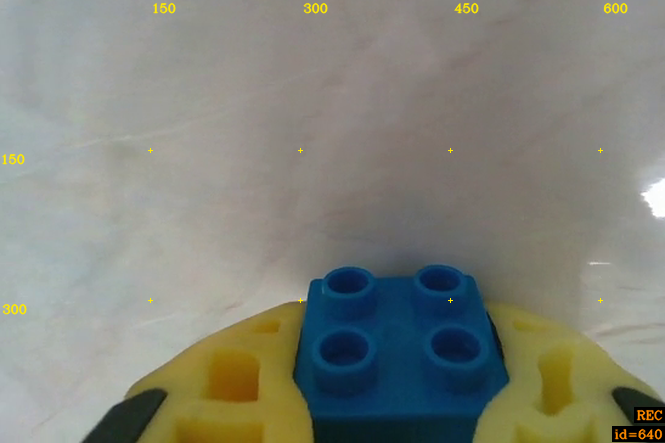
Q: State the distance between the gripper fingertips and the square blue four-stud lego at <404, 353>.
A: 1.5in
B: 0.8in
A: B
